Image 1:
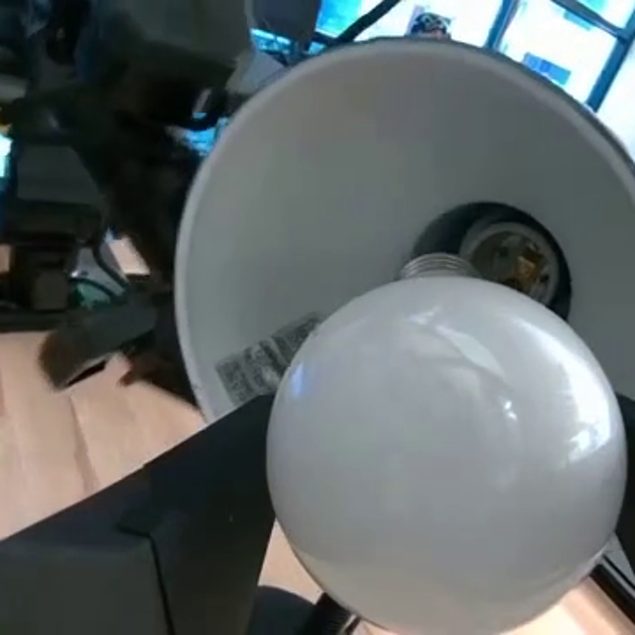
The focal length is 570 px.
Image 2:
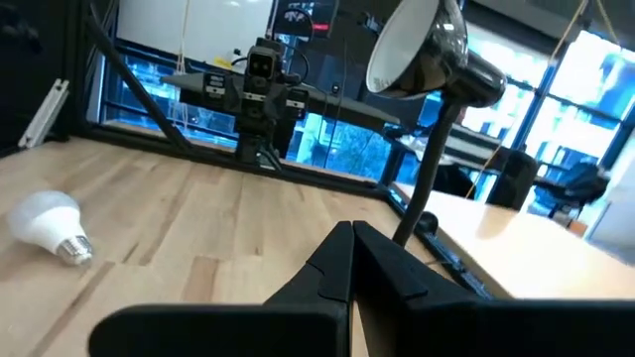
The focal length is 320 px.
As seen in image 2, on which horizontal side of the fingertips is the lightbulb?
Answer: left
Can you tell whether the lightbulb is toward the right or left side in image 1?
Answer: right
